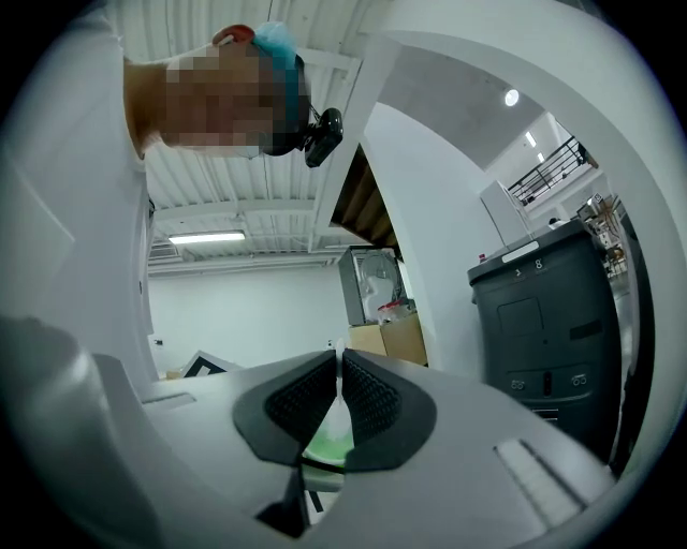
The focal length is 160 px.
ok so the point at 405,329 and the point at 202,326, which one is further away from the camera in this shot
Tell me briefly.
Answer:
The point at 202,326 is further away.
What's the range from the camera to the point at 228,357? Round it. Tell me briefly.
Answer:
Close to 2.5 meters.
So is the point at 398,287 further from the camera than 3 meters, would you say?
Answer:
Nope.
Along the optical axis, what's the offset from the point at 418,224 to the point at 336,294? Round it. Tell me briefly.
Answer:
It's 2.6 meters deeper.
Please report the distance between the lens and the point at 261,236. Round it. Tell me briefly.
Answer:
2.7 meters or so.
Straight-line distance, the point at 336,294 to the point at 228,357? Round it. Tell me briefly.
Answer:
2.5 meters
